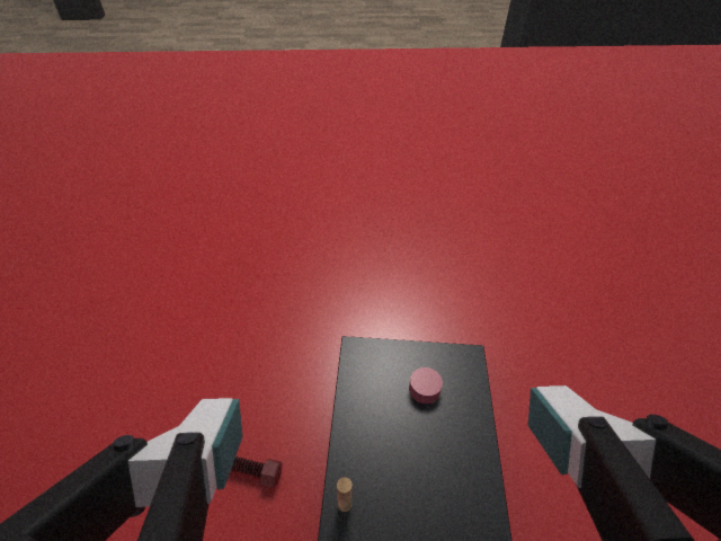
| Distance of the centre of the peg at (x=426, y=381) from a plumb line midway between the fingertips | 48 mm |
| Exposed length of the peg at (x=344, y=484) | 20 mm |
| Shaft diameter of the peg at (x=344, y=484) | 5 mm |
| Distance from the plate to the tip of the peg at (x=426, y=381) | 7 mm |
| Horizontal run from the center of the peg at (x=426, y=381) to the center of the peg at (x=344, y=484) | 61 mm |
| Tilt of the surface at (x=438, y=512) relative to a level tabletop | 0 deg |
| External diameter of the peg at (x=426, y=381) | 14 mm |
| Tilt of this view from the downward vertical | 45 deg |
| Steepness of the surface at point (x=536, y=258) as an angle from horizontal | 0 deg |
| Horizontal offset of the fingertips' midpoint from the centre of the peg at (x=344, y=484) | 14 mm |
